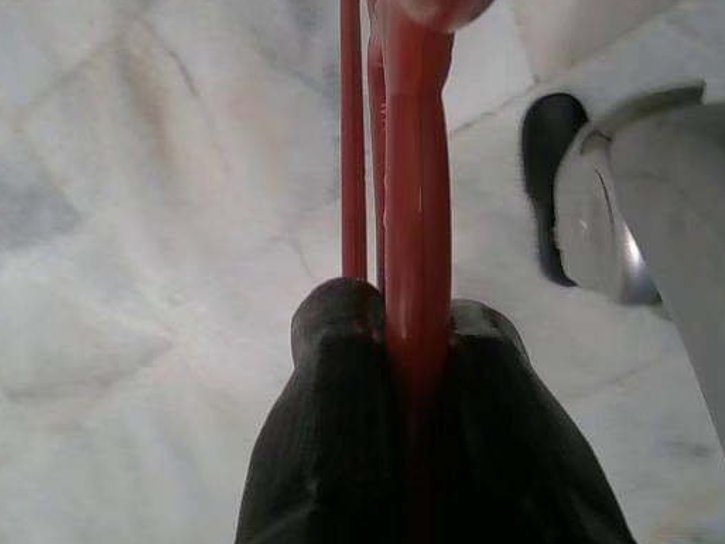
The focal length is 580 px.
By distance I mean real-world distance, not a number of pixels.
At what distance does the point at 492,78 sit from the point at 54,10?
47.7cm

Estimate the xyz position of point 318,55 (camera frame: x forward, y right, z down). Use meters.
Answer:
(0.589, -0.046, -0.225)

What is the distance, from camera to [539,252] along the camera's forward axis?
615 mm

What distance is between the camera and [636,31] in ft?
1.812

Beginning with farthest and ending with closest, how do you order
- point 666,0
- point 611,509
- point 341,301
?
point 666,0
point 341,301
point 611,509

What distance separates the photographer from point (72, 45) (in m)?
0.614

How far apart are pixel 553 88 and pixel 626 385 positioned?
33.5cm

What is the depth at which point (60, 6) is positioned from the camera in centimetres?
60.4

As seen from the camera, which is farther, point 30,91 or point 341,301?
point 30,91

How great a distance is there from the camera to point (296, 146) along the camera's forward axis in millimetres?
615

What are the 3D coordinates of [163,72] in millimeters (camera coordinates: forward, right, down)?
(611, -217, -217)

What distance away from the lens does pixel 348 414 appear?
62 mm

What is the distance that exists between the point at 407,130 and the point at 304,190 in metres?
0.568

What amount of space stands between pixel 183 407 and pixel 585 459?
2.338ft

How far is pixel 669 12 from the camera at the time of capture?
54.6cm

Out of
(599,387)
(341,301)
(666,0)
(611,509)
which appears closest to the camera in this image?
(611,509)

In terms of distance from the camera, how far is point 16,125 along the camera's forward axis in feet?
2.114

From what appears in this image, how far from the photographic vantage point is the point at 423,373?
7.0 centimetres

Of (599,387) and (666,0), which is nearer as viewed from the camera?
(666,0)

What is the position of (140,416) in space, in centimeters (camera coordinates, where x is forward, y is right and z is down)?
(72.8, -28.3, 18.3)

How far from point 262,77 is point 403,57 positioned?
1.896 feet

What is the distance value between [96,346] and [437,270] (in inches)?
28.64

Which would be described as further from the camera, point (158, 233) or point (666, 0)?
point (158, 233)
